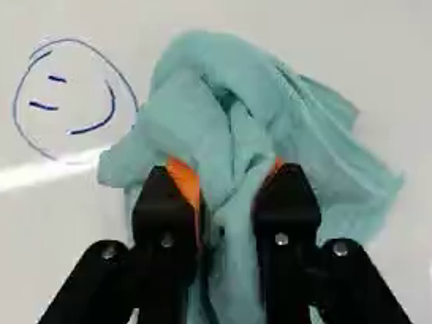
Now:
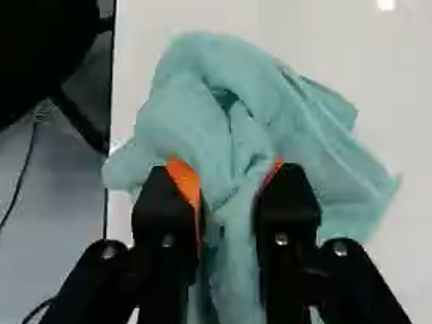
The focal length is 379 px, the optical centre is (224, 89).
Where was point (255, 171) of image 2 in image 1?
moved
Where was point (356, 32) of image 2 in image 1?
out of view
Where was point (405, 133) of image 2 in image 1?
[221, 30]
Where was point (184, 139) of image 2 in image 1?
moved
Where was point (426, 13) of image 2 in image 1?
out of view
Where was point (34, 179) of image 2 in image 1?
out of view
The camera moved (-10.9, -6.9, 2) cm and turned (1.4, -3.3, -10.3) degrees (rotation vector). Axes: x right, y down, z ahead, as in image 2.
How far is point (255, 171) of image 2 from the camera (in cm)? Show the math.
Match in image 1: it moved, so can't triangulate
Estimated depth: about 14.1 cm
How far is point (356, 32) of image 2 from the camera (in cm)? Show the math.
Match in image 1: out of view, so can't triangulate
Estimated depth: about 30.0 cm
